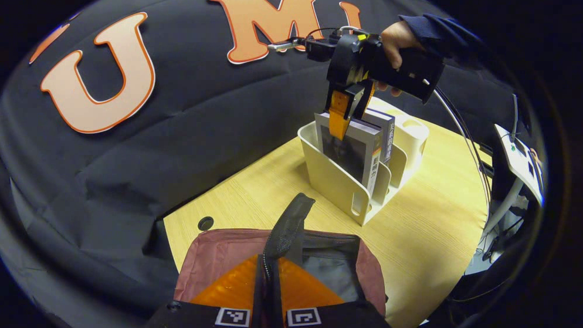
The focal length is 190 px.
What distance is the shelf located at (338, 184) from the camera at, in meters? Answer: 0.428 m
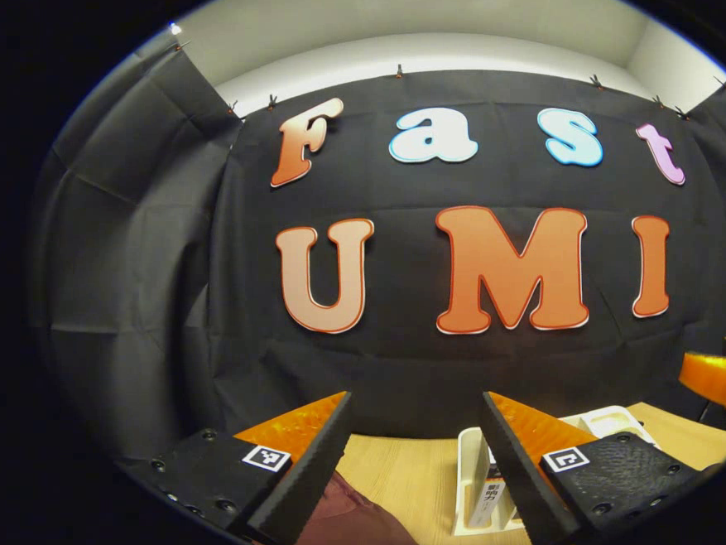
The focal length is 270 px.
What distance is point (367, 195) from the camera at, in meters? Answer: 0.646 m
